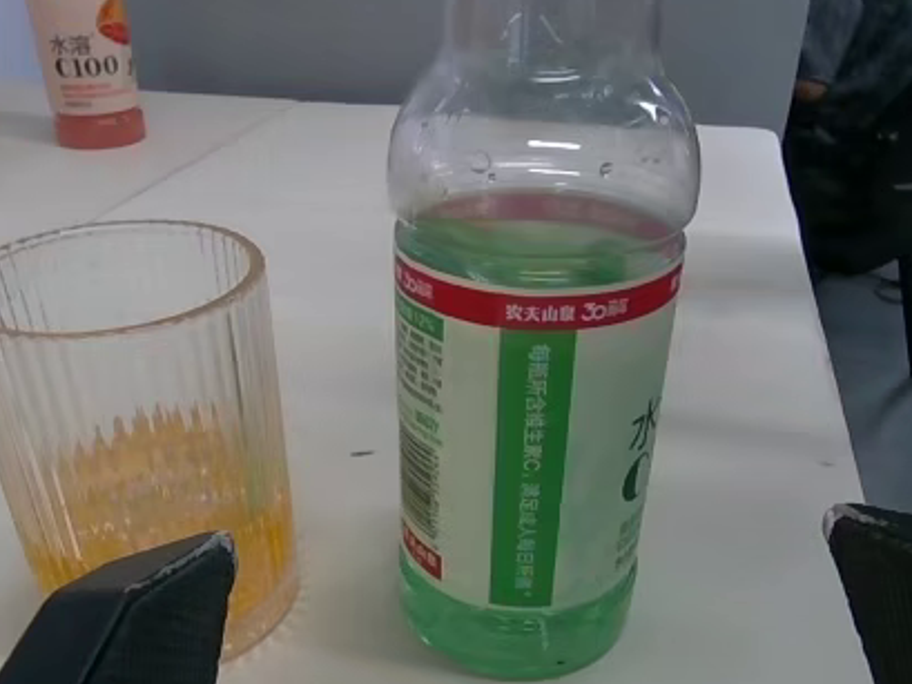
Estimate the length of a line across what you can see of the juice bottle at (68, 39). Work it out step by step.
Actual size ≈ 6.0 cm
Edges: (37, 46), (127, 29)
Size in the image = sqrt((127 - 37)^2 + (46 - 29)^2) = 92 px
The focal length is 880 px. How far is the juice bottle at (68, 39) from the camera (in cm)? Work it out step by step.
Depth = focal length * actual size / size in the image = 880 * 6.0 / 92 = 57.4 cm
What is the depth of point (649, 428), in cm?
19.3
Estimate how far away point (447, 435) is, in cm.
19.2
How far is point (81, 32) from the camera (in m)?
0.580
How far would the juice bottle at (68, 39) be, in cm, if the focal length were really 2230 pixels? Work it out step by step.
Depth = focal length * actual size / size in the image = 2230 * 6.0 / 92 = 145.4 cm
